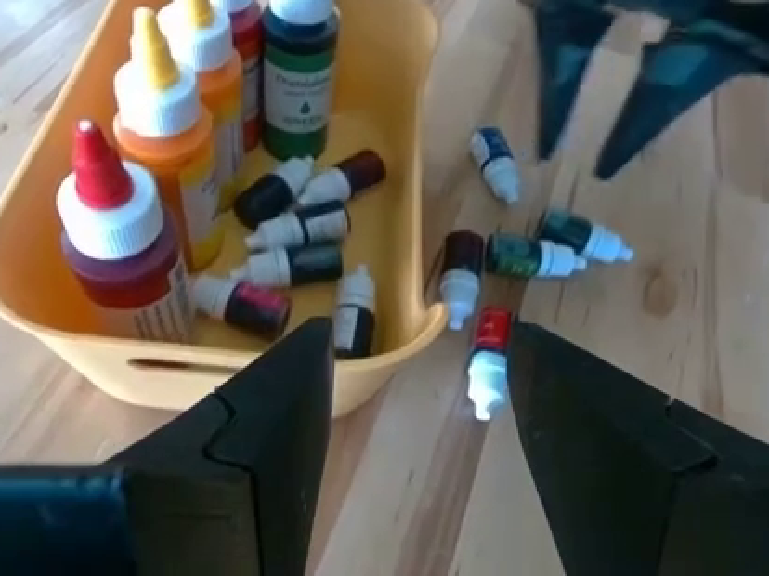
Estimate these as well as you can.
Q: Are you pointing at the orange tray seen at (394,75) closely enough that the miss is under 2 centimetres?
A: No
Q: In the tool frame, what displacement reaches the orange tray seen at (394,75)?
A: 0.2 centimetres to the left / 3.2 centimetres up / 22.9 centimetres forward
